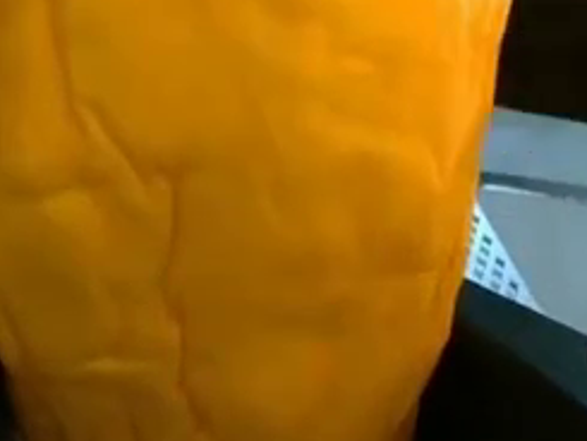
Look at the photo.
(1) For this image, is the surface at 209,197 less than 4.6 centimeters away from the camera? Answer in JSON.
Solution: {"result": false}
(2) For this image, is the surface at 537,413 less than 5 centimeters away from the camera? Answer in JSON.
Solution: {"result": false}
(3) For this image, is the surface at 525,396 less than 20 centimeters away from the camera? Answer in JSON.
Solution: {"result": true}
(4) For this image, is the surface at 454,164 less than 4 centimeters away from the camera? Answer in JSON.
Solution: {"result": false}
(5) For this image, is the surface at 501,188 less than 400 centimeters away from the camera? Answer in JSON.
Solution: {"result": true}
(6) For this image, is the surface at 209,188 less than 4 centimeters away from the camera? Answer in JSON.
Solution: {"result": false}
